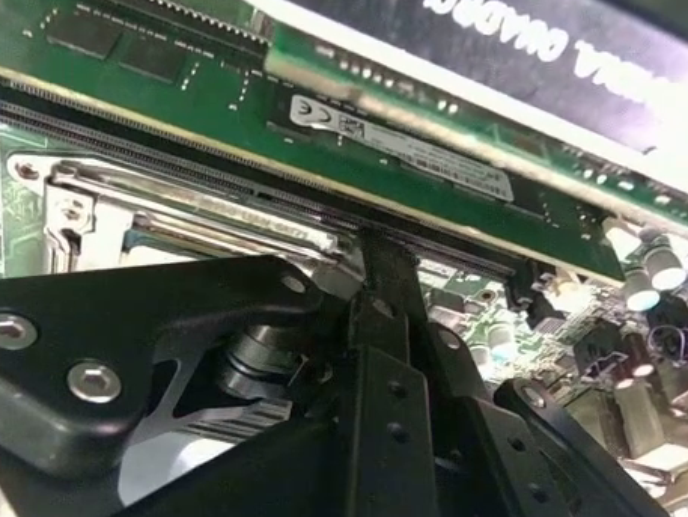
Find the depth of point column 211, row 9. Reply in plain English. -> Its depth is about 11.8 centimetres.
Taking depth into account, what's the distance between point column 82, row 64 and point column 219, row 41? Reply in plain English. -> Roughly 2.9 centimetres in a straight line.
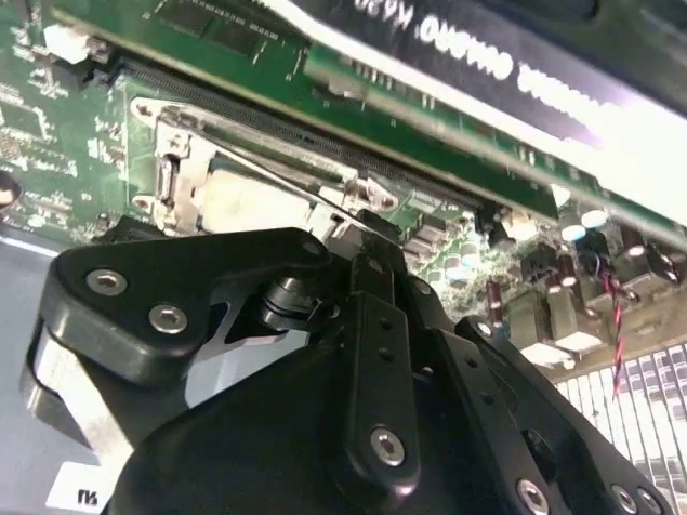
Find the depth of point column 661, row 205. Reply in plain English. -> Its depth is about 6.1 centimetres.
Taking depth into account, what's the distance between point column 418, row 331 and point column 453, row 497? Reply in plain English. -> Roughly 4.4 centimetres in a straight line.
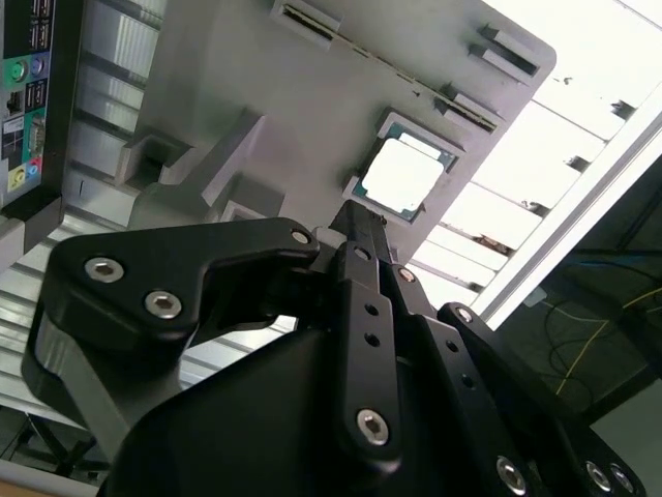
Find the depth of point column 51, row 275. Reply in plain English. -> Its depth is about 6.9 centimetres.
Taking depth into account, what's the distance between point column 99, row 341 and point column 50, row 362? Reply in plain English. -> Roughly 1.6 centimetres in a straight line.
